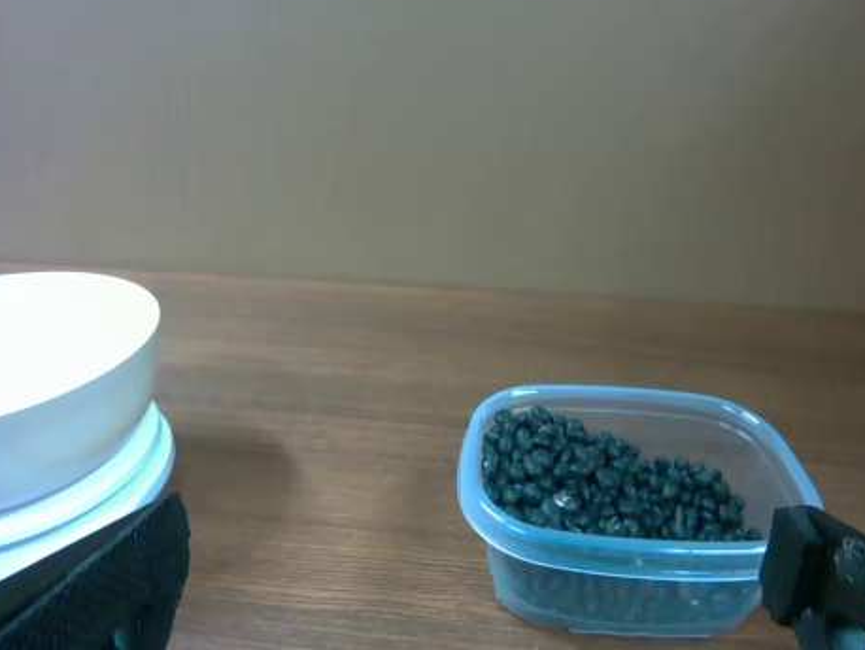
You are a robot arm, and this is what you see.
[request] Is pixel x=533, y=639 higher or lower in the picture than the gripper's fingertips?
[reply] lower
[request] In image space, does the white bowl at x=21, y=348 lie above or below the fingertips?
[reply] above
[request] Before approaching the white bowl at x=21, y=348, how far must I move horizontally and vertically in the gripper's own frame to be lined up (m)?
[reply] 0.284 m to the left, 0.103 m down
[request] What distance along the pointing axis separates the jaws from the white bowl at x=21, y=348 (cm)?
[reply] 25.0 cm
